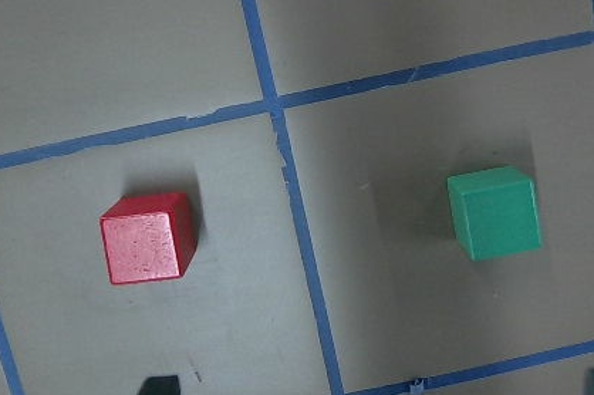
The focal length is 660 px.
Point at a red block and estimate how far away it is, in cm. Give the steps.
Position in the image: (147, 232)
Edges: (104, 243), (193, 233)
Apparent size = √((193 - 104)² + (243 - 233)²) = 90 px
Physical size ≈ 6.3 cm
Depth = focal length · physical size / apparent size = 660 · 6.3 / 90 = 46.2 cm
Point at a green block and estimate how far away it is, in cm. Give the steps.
Position in the image: (495, 203)
Edges: (487, 169), (503, 255)
Apparent size = √((503 - 487)² + (255 - 169)²) = 87 px
Physical size ≈ 6.2 cm
Depth = focal length · physical size / apparent size = 660 · 6.2 / 87 = 47.0 cm
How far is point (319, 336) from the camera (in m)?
0.51
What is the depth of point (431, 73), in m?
0.48
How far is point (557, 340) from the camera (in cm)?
52.0
